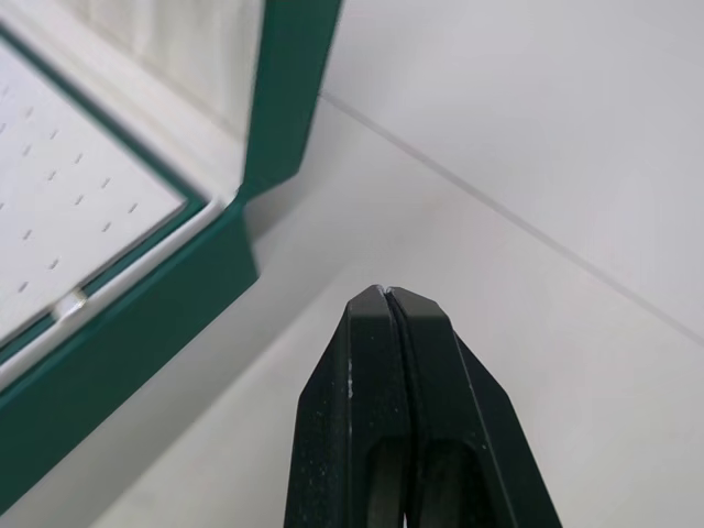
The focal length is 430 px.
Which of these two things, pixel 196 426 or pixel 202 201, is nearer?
pixel 202 201

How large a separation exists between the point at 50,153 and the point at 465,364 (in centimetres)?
15.1

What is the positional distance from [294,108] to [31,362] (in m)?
0.099

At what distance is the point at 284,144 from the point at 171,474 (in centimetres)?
12.5

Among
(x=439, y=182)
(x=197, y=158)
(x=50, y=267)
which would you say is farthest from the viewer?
(x=439, y=182)

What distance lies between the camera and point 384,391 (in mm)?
62

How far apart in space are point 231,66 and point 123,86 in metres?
0.058

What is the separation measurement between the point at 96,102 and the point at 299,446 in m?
0.152

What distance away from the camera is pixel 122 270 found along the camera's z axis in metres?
0.126

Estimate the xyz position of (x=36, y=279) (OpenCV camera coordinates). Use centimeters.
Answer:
(-9.1, 0.5, 12.3)

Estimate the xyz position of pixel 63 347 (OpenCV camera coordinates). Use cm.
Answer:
(-8.1, 2.4, 12.0)

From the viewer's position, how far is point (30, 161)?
0.141 metres

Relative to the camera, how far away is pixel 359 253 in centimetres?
20.0

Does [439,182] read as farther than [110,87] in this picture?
Yes

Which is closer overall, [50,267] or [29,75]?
[50,267]

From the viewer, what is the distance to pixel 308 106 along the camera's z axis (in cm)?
12.4

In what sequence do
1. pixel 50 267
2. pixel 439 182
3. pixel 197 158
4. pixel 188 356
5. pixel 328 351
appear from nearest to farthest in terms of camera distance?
pixel 328 351 < pixel 50 267 < pixel 197 158 < pixel 188 356 < pixel 439 182

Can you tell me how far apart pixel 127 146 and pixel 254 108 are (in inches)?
2.49

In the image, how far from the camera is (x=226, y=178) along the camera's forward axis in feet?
0.471

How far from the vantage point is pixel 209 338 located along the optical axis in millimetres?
178

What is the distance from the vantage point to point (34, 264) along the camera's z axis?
0.410 ft

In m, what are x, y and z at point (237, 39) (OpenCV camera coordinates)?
(-0.033, -0.064, 0.122)

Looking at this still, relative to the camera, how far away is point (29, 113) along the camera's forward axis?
0.490ft
